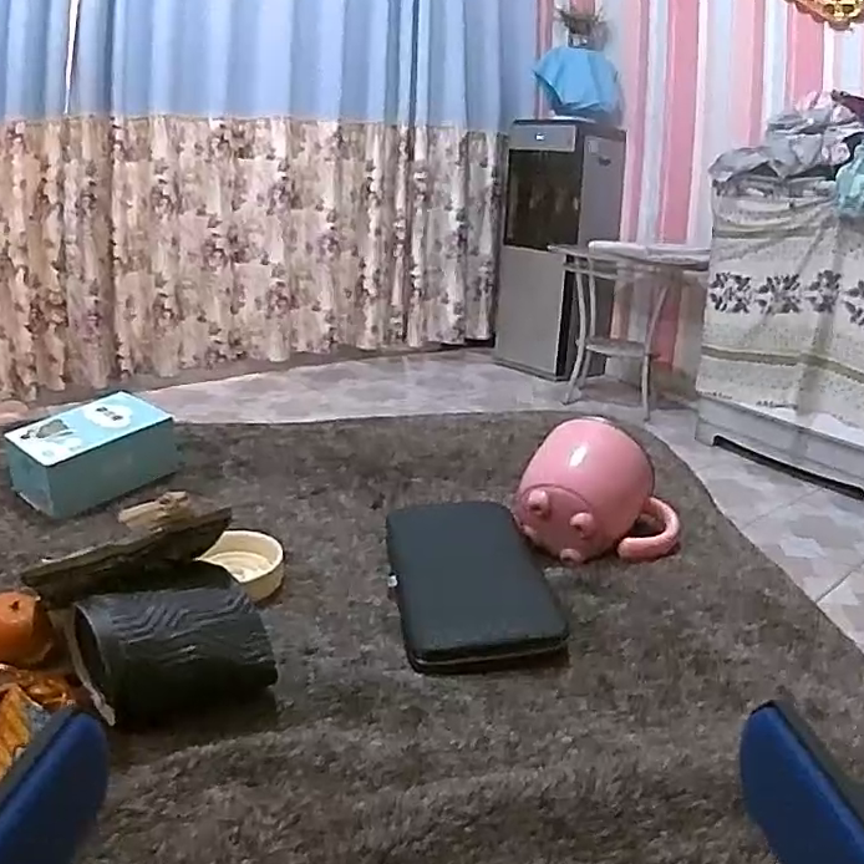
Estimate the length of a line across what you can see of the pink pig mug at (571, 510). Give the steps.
Physical span ≈ 9.0 cm
Endpoints: (525, 535), (651, 470)
Span in pixels = √((651 − 525)² + (535 − 470)²) = 142 px
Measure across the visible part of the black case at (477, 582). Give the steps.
Physical span ≈ 8.0 cm
Endpoints: (396, 598), (541, 571)
Span in pixels = √((541 − 396)² + (598 − 571)²) = 147 px
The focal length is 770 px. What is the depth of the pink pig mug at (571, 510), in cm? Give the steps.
Depth = focal length × physical span ÷ span in pixels = 770 × 9.0 ÷ 142 = 48.8 cm
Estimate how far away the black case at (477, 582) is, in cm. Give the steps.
Depth = focal length × physical span ÷ span in pixels = 770 × 8.0 ÷ 147 = 41.9 cm
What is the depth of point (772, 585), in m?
0.432
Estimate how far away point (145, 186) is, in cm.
231.5
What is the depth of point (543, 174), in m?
2.855
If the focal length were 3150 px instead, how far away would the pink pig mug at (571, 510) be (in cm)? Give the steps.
Depth = focal length × physical span ÷ span in pixels = 3150 × 9.0 ÷ 142 = 199.6 cm
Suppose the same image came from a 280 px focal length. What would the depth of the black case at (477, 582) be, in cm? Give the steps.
Depth = focal length × physical span ÷ span in pixels = 280 × 8.0 ÷ 147 = 15.2 cm
